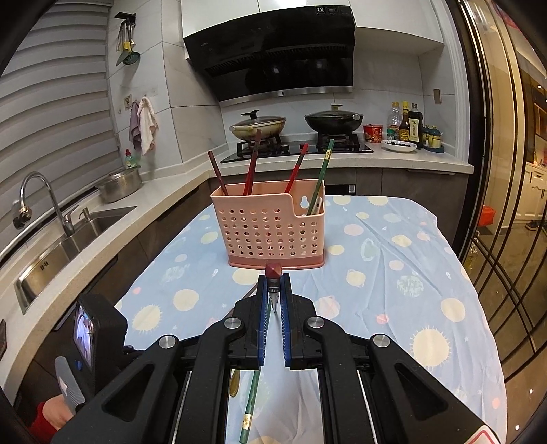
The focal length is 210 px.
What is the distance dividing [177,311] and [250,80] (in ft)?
4.373

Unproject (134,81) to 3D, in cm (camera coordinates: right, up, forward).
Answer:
(-76.5, 80.8, 74.9)

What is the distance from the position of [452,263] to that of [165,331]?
541 millimetres

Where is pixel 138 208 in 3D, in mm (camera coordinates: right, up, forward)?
(-487, 75, 640)

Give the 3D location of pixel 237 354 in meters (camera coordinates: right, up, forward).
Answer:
(-0.013, -0.044, 0.064)

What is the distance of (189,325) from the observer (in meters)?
0.289

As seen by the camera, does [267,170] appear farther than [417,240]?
Yes

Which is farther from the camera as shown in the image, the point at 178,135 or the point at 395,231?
the point at 178,135

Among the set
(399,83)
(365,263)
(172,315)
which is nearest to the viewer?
(172,315)

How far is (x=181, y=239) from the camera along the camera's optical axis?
20.65 inches

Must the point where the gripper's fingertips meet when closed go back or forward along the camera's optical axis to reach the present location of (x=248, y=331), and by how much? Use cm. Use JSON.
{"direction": "back", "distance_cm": 5.4}

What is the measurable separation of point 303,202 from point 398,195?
0.712 meters

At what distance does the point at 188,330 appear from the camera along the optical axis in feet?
0.928

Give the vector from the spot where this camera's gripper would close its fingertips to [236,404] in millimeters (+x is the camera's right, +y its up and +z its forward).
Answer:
(-46, -168, 53)

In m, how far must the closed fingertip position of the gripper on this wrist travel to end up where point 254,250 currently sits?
0.251

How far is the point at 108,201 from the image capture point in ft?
2.687

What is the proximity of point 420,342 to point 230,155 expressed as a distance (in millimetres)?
1198

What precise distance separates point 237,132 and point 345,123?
1.855 ft

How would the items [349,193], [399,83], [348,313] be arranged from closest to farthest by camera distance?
[348,313] → [349,193] → [399,83]

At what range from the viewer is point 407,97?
102.6cm

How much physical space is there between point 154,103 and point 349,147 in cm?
103.1

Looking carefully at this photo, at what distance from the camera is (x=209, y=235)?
20.56 inches

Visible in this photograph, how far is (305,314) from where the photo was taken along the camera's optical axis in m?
0.084

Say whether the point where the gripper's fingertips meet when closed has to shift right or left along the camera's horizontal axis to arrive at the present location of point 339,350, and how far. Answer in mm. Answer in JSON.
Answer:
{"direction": "right", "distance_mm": 20}

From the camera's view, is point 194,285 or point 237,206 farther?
point 194,285

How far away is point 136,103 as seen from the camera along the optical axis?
807 millimetres

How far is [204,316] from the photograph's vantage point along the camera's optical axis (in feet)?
1.000
